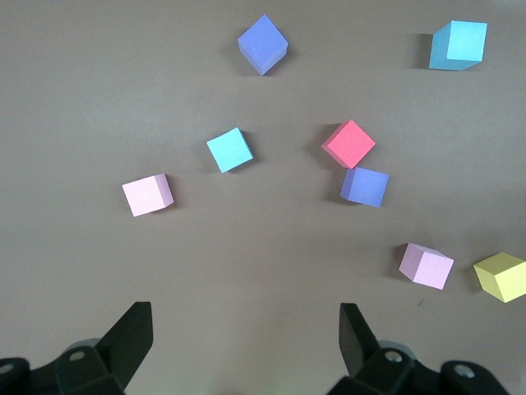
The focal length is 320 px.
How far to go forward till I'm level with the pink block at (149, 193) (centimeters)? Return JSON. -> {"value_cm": 40.2}
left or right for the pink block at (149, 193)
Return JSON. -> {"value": "left"}
